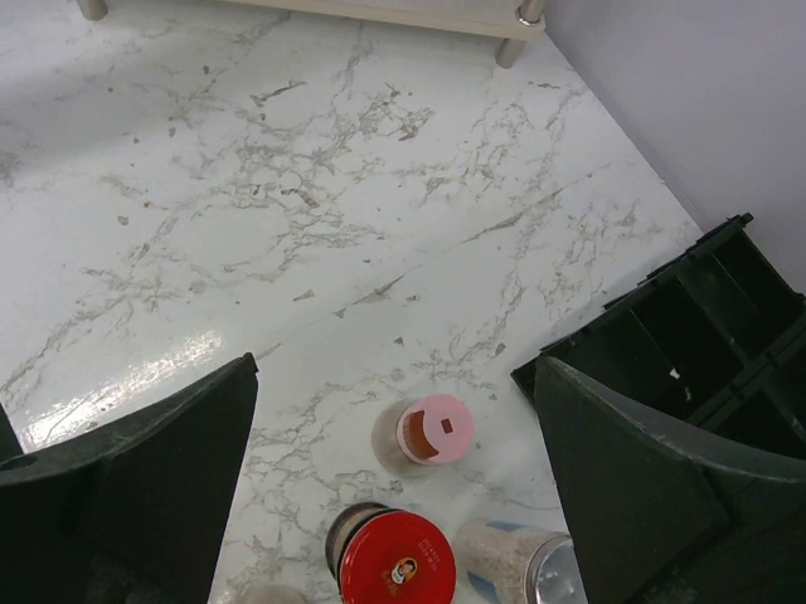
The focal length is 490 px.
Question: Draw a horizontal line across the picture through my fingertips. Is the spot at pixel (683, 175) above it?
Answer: Yes

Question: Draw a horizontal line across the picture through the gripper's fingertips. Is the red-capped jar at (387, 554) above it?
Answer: No

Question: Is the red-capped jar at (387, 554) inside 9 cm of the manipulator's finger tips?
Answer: No

